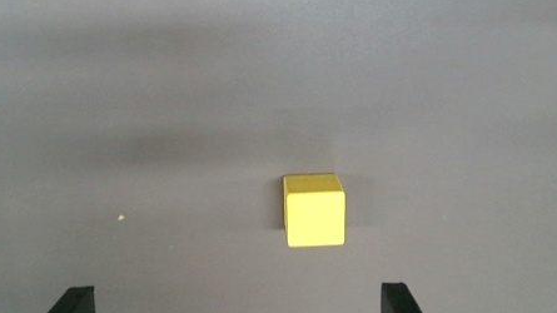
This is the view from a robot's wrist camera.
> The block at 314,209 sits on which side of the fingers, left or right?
right
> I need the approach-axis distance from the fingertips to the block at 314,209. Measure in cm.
around 24.7 centimetres
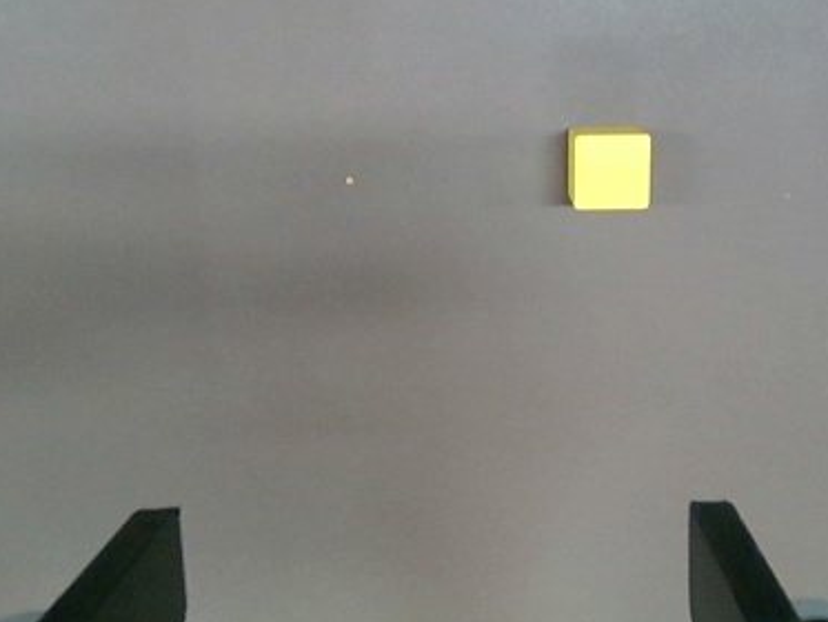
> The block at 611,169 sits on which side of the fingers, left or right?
right
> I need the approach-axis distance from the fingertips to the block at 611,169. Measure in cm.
around 40.3 centimetres
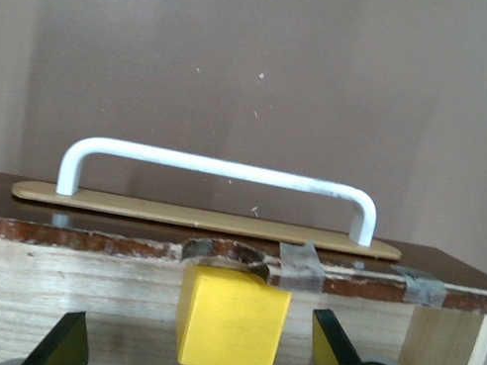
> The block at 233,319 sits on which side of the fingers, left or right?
right
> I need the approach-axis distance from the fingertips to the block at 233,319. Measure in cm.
around 2.2 centimetres
